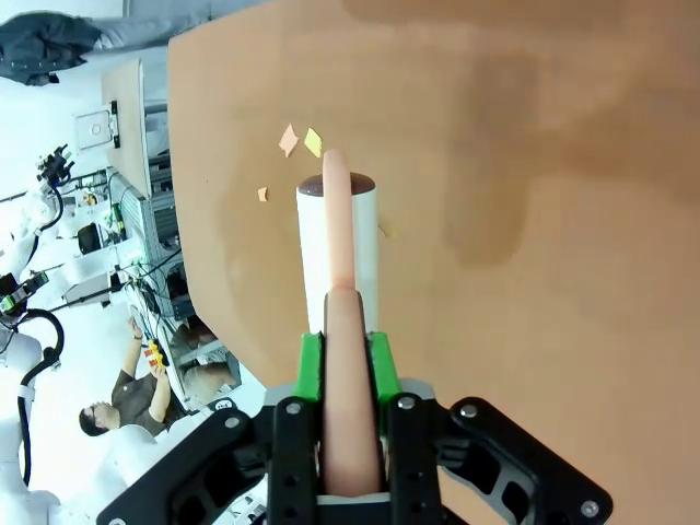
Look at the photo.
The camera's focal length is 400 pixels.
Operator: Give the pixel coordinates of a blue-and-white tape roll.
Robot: I don't see any blue-and-white tape roll in this image.
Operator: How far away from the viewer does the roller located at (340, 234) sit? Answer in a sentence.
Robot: The depth at the roller located at (340, 234) is 17.4 centimetres.
